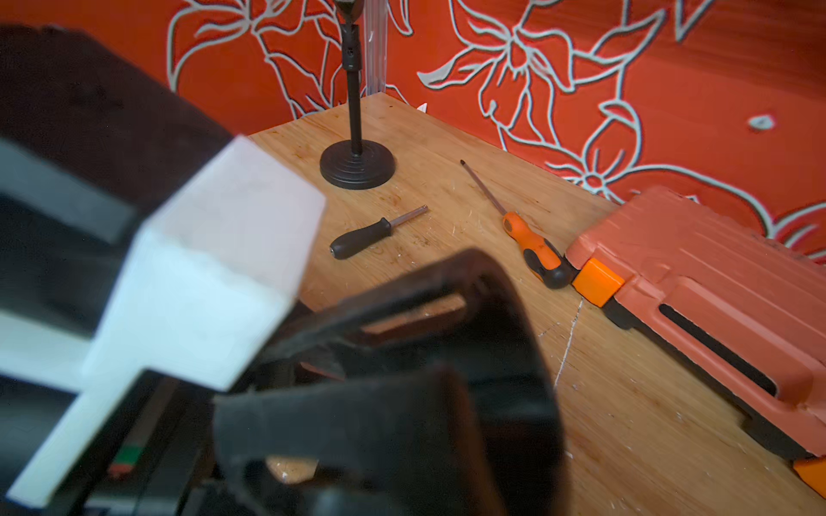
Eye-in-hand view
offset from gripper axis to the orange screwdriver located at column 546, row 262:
15 cm right; 6 cm down.
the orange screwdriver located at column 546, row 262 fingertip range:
26 cm.
